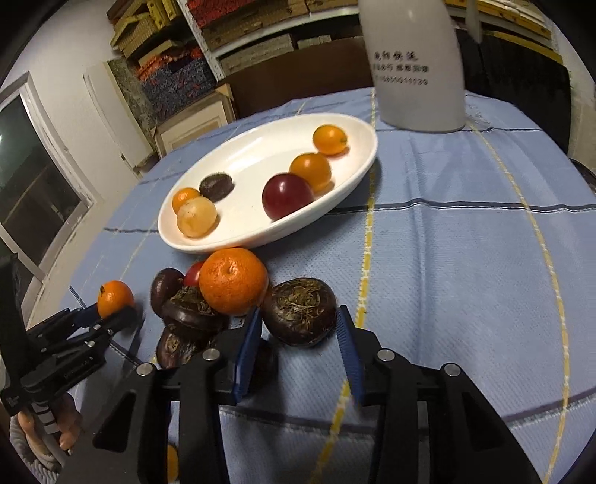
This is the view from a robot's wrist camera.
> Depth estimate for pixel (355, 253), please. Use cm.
about 16.1 cm
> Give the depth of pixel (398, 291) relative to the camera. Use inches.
about 5.2 in
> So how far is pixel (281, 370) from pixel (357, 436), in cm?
about 6.0 cm
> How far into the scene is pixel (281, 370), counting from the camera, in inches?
about 4.9 in
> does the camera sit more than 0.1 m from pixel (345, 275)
yes
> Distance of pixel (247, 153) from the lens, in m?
about 0.313 m
